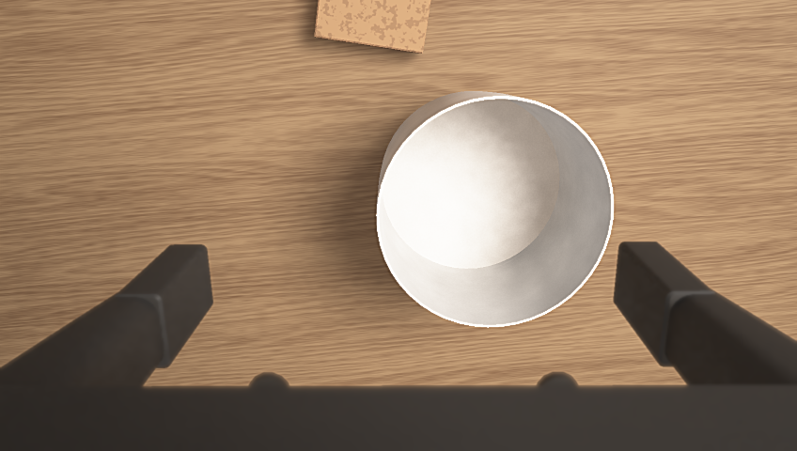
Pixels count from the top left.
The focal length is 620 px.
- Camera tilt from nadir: 15 deg
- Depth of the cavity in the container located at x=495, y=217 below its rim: 0.083 m
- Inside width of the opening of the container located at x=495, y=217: 0.113 m
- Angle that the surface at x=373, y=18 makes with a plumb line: 90 deg
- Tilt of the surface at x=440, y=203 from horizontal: 0 deg
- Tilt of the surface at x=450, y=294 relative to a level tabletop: 89 deg
